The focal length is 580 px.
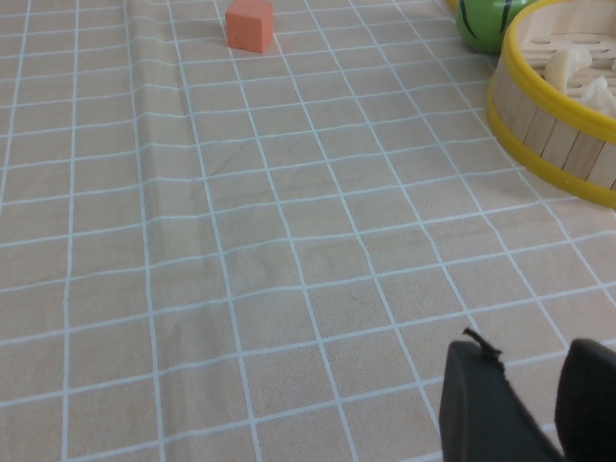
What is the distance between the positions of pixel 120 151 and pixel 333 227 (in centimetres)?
18.3

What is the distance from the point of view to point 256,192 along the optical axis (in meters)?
0.431

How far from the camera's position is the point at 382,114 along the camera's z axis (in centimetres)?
50.3

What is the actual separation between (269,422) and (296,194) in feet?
0.585

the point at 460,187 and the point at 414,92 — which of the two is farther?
the point at 414,92

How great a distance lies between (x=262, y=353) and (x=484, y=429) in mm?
259

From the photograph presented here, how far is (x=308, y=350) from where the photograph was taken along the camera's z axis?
341 millimetres

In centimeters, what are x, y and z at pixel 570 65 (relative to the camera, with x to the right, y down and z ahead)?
(21.5, -13.6, 48.2)

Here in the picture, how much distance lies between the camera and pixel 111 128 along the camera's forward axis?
1.558 ft

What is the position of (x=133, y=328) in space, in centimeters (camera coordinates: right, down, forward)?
(-10.4, 5.8, 34.5)

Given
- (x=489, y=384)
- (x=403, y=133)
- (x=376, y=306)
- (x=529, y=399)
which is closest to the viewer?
(x=489, y=384)

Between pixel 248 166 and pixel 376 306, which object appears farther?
pixel 248 166

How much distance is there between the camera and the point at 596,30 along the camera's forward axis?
0.544 meters

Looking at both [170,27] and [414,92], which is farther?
[170,27]

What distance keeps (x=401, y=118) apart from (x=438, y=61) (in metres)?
0.102

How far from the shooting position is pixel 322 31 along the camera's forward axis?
59.5cm

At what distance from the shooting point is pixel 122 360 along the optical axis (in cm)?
33.1

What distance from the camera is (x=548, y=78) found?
480 millimetres

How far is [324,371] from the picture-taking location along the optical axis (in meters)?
0.331

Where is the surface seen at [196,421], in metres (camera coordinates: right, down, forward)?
(-0.059, 0.102, 0.307)

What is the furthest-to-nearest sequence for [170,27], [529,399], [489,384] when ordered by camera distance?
1. [170,27]
2. [529,399]
3. [489,384]

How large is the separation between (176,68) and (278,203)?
199 millimetres

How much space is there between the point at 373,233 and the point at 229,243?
10.0 cm
